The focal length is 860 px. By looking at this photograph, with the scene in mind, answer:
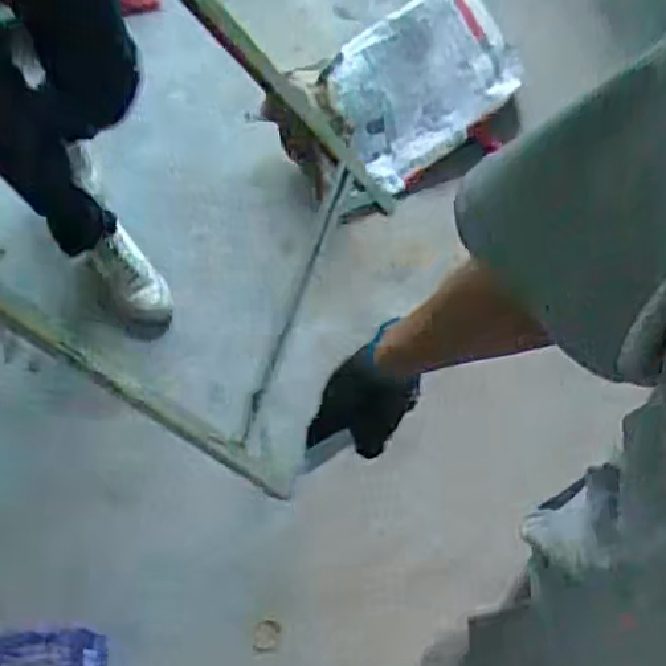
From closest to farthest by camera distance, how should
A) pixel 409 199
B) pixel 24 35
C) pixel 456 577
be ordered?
pixel 24 35 < pixel 456 577 < pixel 409 199

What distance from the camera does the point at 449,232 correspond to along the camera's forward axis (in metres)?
1.56

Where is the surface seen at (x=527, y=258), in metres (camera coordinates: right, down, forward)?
(0.091, -0.035, 0.399)

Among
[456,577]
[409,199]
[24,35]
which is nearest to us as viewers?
[24,35]

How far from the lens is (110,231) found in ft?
5.28

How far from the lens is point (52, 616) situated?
60.27 inches

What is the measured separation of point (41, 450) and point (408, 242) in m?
0.75

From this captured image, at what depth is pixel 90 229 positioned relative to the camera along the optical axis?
158.5 cm

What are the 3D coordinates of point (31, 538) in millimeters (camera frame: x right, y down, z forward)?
(-546, 374, 1598)

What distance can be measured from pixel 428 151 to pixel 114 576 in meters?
0.98

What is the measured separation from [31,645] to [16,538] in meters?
0.31

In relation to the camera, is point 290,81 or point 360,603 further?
point 290,81

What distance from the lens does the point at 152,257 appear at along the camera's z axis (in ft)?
5.33

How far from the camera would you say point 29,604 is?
1.50 metres

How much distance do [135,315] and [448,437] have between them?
27.05 inches

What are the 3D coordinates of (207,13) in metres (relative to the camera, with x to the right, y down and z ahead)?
(-0.160, -0.412, 1.153)

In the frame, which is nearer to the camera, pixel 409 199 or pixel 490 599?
pixel 490 599

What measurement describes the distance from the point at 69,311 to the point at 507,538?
0.87m

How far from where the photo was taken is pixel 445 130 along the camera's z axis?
167.8 centimetres

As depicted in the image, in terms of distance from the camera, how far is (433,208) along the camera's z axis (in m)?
1.57

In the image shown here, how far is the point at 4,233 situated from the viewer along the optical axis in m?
1.57

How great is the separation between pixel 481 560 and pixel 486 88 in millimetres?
899

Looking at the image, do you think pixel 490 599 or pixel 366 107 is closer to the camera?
pixel 490 599
